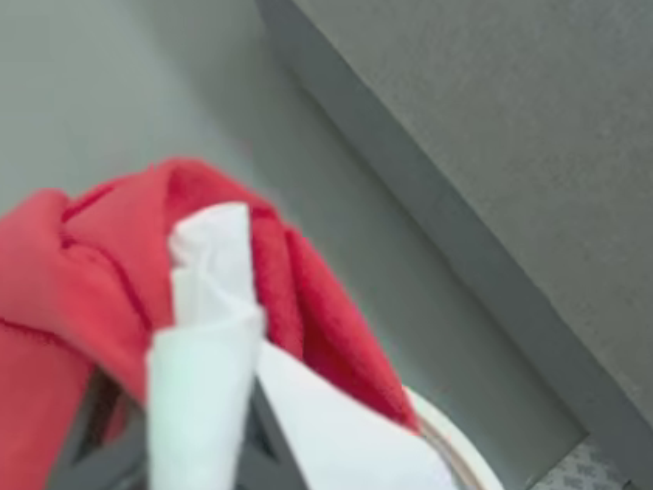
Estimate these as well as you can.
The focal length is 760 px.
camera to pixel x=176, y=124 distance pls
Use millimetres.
560 millimetres
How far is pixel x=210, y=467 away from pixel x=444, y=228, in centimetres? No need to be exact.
45 centimetres
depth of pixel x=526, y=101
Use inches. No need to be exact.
16 inches
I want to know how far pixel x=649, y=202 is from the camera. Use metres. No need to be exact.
0.39 metres
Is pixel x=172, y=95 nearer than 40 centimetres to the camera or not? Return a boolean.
False
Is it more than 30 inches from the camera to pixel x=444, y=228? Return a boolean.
False
